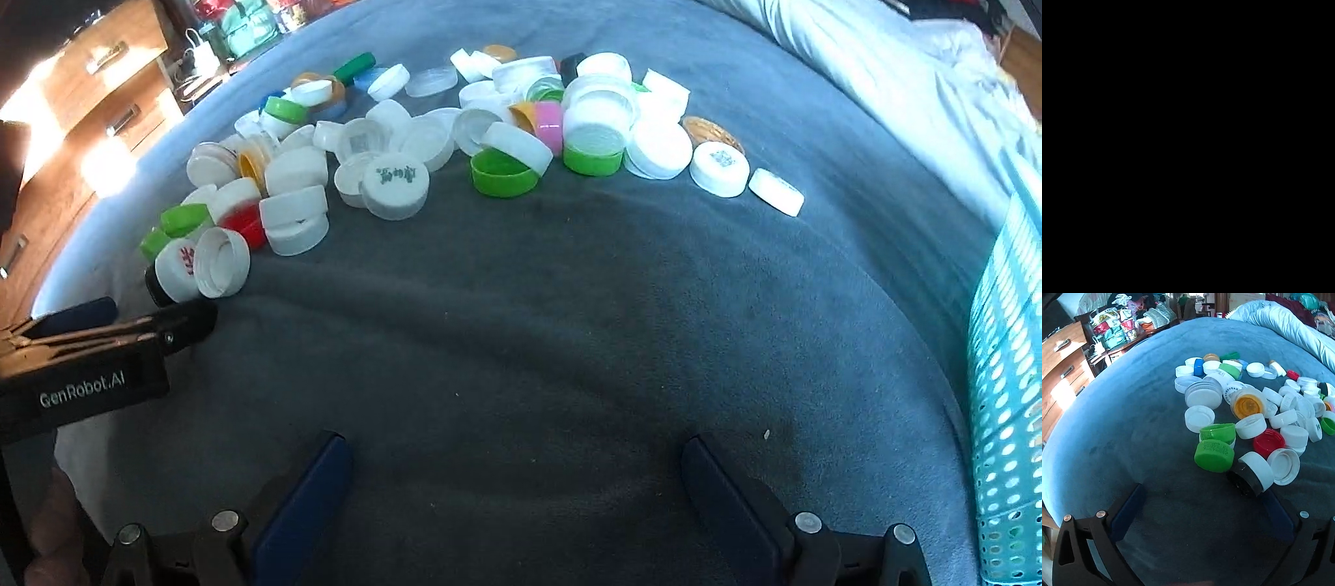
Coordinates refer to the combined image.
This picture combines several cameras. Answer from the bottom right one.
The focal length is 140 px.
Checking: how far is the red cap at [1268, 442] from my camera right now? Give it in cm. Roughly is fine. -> 12 cm.
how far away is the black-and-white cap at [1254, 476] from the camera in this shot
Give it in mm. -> 85 mm.
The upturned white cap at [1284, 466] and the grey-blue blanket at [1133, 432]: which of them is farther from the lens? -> The grey-blue blanket.
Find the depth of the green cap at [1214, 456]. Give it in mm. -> 94 mm.
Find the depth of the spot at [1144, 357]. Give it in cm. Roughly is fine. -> 30 cm.
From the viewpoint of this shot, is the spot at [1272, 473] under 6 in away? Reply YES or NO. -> YES.
